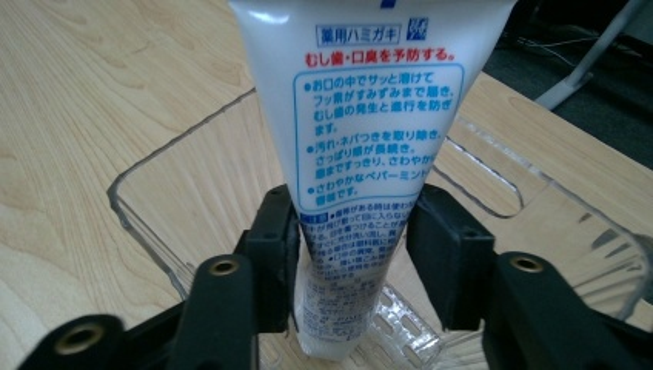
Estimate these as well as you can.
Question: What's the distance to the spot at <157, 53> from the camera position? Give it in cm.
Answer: Close to 29.3 cm.

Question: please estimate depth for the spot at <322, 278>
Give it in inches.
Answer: 3.7 in, roughly.

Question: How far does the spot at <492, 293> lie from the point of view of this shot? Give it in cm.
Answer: Its depth is about 7.0 cm.

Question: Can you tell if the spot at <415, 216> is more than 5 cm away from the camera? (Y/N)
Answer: Y

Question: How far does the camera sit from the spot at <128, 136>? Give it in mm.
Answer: About 238 mm from the camera.

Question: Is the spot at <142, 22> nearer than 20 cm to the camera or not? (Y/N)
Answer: N

